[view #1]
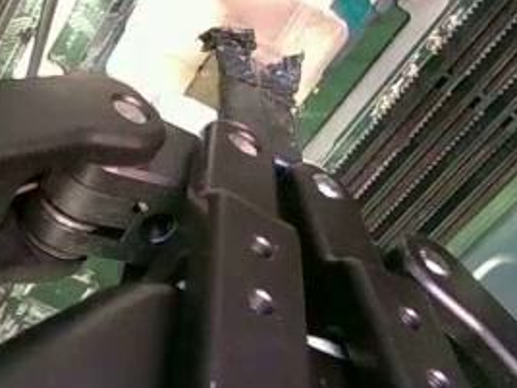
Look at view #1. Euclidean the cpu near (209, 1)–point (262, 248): 8.0 cm.
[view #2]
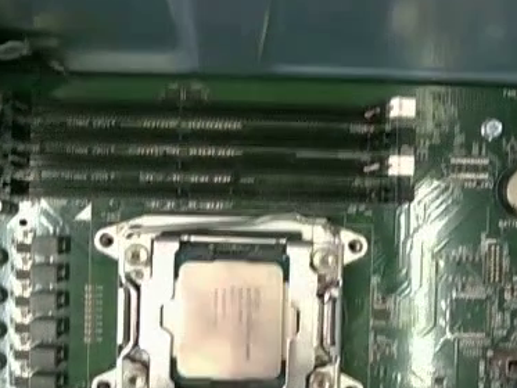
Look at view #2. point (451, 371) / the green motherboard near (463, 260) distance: 4.3 cm.
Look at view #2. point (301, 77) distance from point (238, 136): 3.2 cm.
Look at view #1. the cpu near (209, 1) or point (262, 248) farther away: The cpu near (209, 1).
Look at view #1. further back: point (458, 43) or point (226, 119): Point (458, 43).
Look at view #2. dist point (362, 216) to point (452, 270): 4.1 cm.
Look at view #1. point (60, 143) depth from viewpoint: 9.7 cm.
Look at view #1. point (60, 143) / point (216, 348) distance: 3.9 cm.
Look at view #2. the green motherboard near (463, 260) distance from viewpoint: 21.3 cm.
